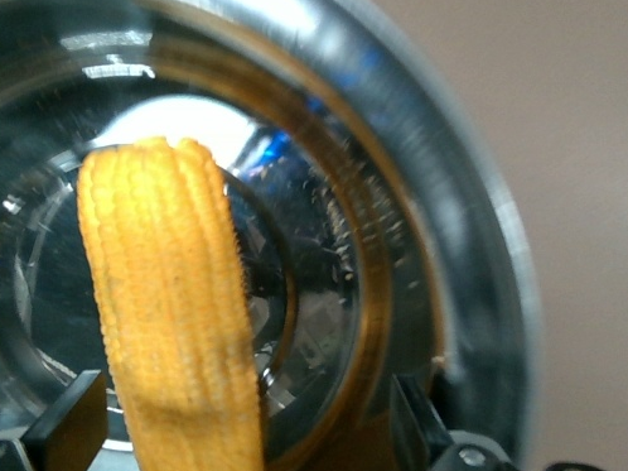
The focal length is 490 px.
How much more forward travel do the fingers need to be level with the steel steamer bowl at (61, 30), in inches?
0.3 inches
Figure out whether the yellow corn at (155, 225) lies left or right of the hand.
left
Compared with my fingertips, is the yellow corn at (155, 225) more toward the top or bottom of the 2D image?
top
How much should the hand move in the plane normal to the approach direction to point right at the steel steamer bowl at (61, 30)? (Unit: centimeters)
6.2 centimeters left, 11.8 centimeters up
